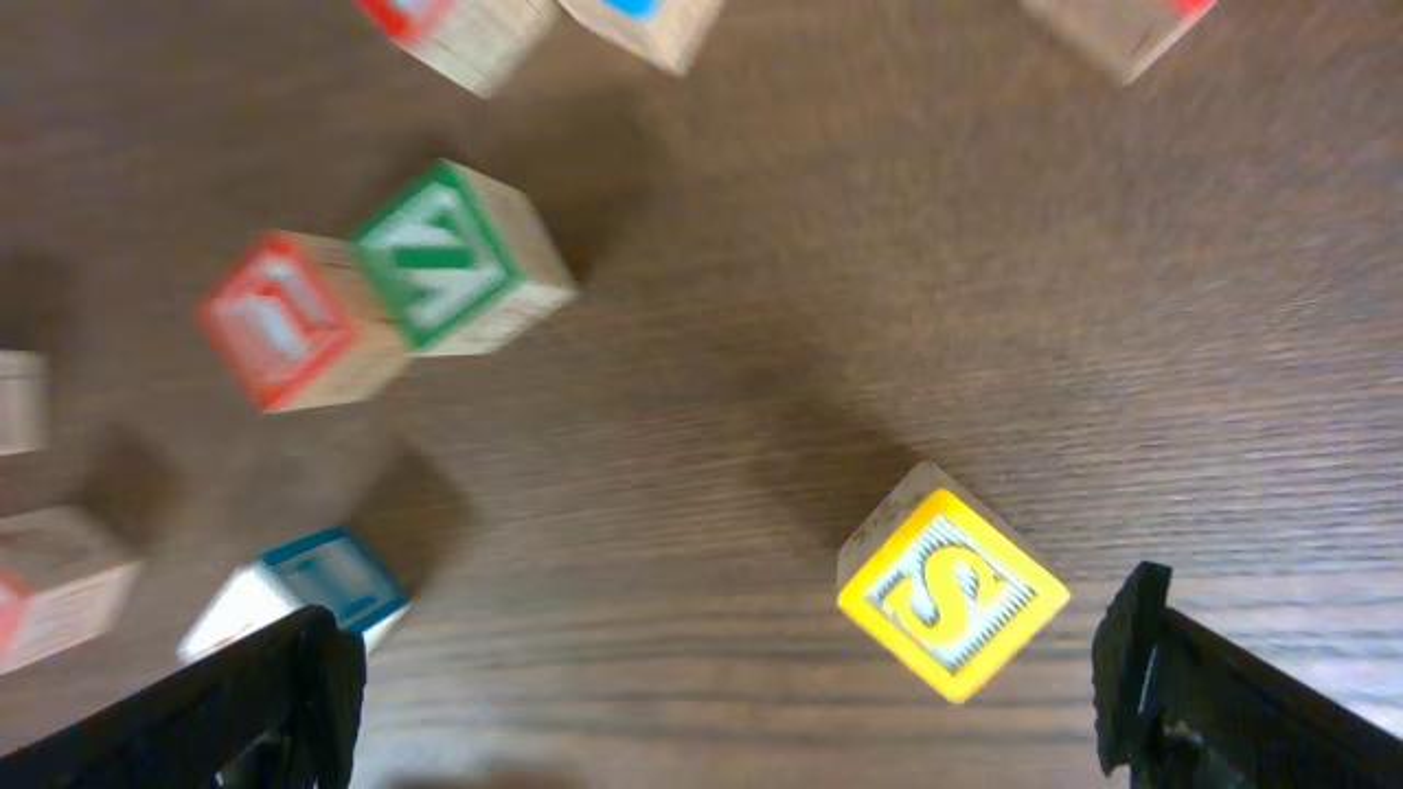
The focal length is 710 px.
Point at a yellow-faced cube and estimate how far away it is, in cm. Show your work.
Location: (948, 592)
Edges: (886, 648), (1002, 522)
Apparent size = √((1002 − 886)² + (648 − 522)²) = 171 px
True size ≈ 3.2 cm
Distance = focal length × true size / apparent size = 710 × 3.2 / 171 = 13.3 cm
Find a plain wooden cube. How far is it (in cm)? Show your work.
Location: (71, 568)
Edges: (70, 507), (70, 645)
Apparent size = 645 − 507 = 138 px
True size ≈ 4.0 cm
Distance = focal length × true size / apparent size = 710 × 4.0 / 138 = 20.6 cm
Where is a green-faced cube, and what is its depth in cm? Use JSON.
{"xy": [461, 259], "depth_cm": 14.8}
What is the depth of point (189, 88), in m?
0.194
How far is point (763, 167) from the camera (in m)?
0.163
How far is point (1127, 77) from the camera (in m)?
0.146
